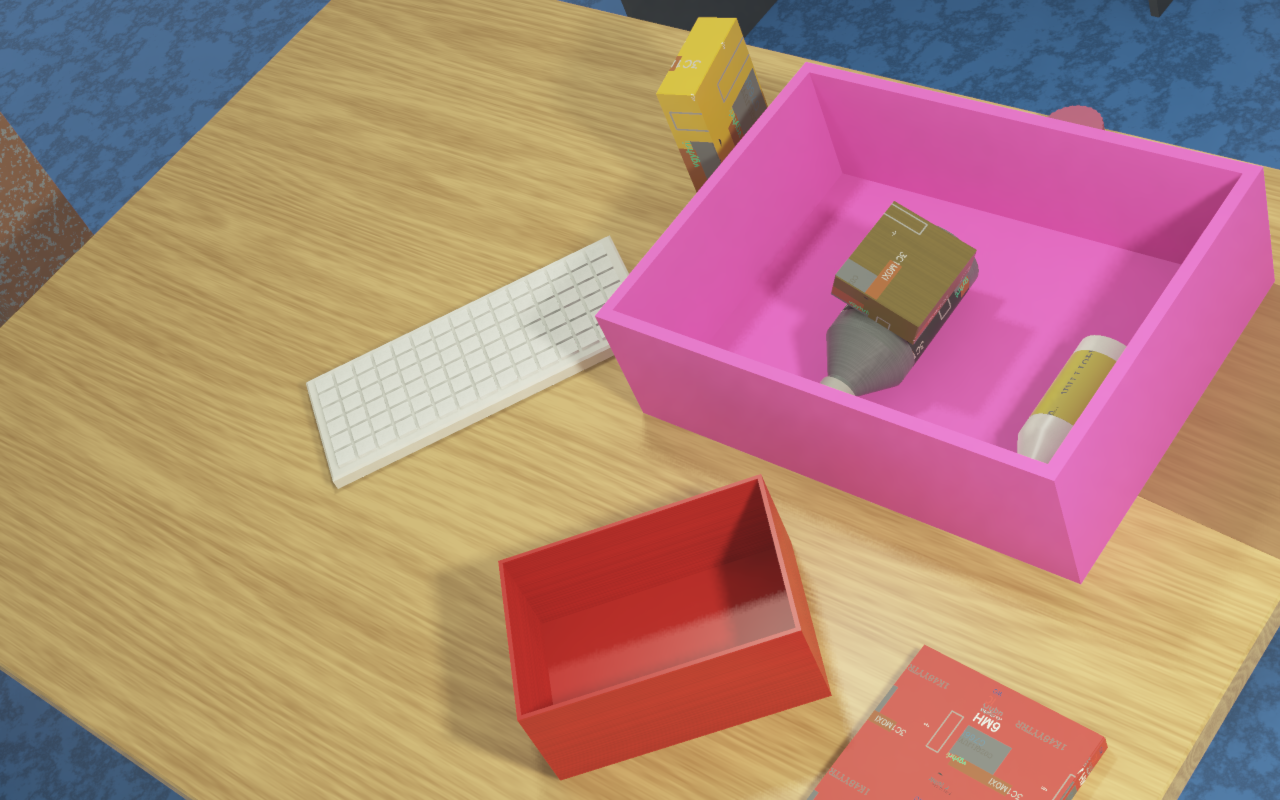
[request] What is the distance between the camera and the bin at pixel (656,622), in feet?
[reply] Approximately 4.5 ft
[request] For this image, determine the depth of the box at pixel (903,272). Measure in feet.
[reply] Approximately 4.6 ft
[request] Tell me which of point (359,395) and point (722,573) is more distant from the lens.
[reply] Point (359,395)
